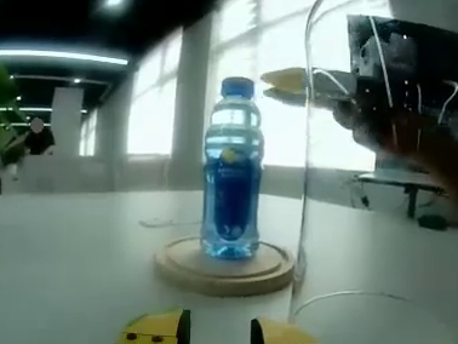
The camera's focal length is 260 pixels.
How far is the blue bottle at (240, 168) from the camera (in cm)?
28.8
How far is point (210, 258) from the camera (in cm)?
28.8
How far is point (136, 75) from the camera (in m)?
3.845
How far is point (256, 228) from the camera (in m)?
0.302
